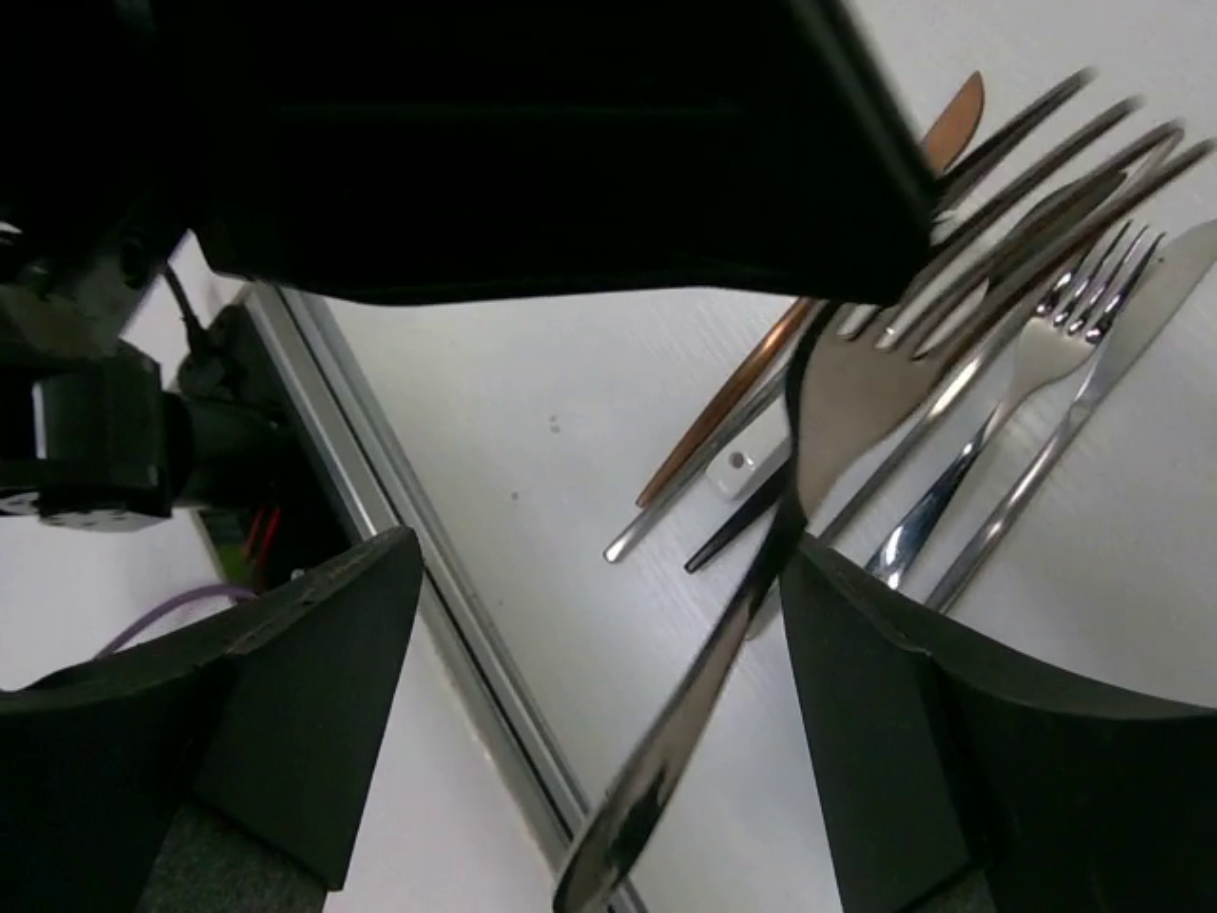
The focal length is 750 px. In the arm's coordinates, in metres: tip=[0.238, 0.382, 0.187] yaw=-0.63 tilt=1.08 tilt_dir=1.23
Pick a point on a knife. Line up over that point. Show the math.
Knife: at (1151, 312)
Spot straight below the gripper: (813, 549)
Gap right in the picture ≈ 0.116 m
Gap up in the picture ≈ 0.077 m
Picture right, in the arm's axes = (cos(yaw), sin(yaw)) = (cos(-0.63), sin(-0.63)) = (0.808, -0.589)
Picture up, in the arm's axes = (-sin(yaw), cos(yaw)) = (0.589, 0.808)
Move = gap right * picture right + gap up * picture up = 0.116 * (0.808, -0.589) + 0.077 * (0.589, 0.808) = (0.139, -0.006) m
New position = tip + move = (0.238, 0.382) + (0.139, -0.006) = (0.377, 0.376) m
Distance to move = sqrt(0.139^2 + (-0.006)^2) = 0.139 m
Already lined up (within 0.02 m)? 0.139 >= 0.02, so no
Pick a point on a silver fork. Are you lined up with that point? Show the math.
Silver fork: at (1067, 328)
Spot straight below the gripper: (813, 549)
Gap right in the picture ≈ 0.091 m
Gap up in the picture ≈ 0.075 m
Picture right, in the arm's axes = (cos(yaw), sin(yaw)) = (cos(-0.63), sin(-0.63)) = (0.808, -0.589)
Picture up, in the arm's axes = (-sin(yaw), cos(yaw)) = (0.589, 0.808)
Move = gap right * picture right + gap up * picture up = 0.091 * (0.808, -0.589) + 0.075 * (0.589, 0.808) = (0.118, 0.007) m
New position = tip + move = (0.238, 0.382) + (0.118, 0.007) = (0.356, 0.389) m
Distance to move = sqrt(0.118^2 + 0.007^2) = 0.118 m
Lined up (within 0.02 m)? 0.118 >= 0.02, so no
